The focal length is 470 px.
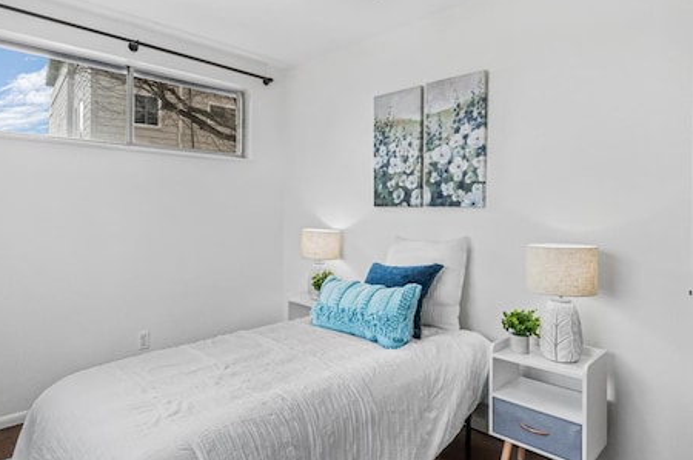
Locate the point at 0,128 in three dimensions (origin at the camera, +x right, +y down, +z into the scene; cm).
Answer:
(-209, -62, 270)

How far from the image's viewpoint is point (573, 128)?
98.5 inches

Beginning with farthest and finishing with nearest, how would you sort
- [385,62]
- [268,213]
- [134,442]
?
1. [268,213]
2. [385,62]
3. [134,442]

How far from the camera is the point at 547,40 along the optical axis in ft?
8.47

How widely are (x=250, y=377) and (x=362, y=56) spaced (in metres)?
2.55

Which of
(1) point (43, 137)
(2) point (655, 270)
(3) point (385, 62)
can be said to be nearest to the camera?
(2) point (655, 270)

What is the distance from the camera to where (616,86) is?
2.36 meters

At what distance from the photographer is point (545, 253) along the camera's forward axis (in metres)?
2.27

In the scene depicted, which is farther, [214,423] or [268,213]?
[268,213]

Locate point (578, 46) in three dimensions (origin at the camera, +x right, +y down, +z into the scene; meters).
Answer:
(1.21, -0.97, 2.48)

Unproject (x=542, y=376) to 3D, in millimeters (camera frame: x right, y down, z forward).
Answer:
(1053, 785, 2617)

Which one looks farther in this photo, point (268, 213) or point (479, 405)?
point (268, 213)

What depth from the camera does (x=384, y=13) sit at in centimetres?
304

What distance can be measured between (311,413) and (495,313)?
146 centimetres

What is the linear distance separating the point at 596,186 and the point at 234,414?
2.02 meters

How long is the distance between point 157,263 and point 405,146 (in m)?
1.99

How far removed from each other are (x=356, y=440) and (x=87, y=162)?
8.06ft

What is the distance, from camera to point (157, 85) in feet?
11.4

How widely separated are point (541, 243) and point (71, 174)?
2911mm

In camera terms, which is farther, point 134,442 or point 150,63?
point 150,63

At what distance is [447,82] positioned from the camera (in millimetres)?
3000

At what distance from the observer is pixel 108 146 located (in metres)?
3.10

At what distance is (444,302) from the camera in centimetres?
284
